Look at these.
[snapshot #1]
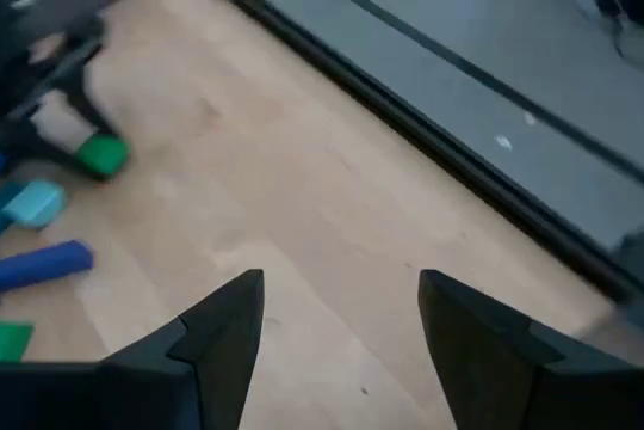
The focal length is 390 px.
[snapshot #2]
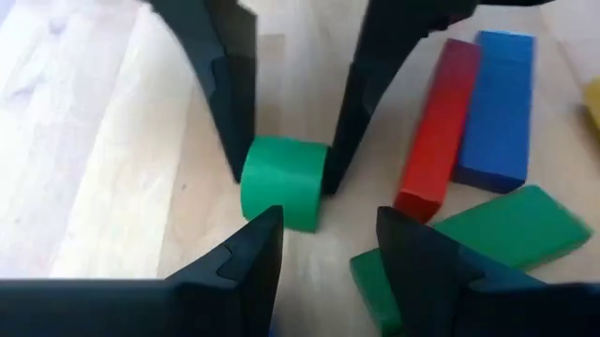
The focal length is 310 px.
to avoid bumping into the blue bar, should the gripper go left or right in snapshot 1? right
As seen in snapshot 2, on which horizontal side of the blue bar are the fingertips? left
